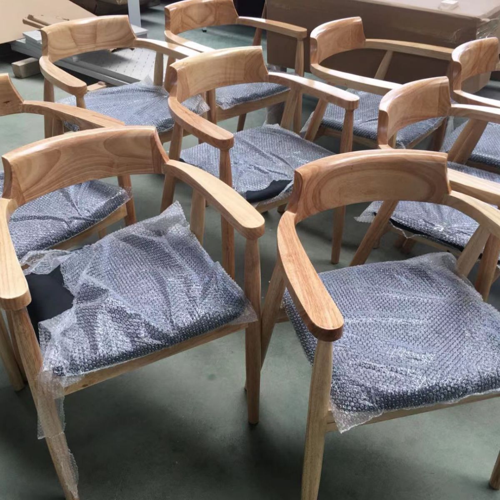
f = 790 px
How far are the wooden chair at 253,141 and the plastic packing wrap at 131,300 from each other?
3.4 ft
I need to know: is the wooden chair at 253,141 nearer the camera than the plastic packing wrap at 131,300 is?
no
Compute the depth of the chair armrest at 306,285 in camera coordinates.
6.1 ft
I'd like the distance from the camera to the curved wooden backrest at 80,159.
7.3 ft
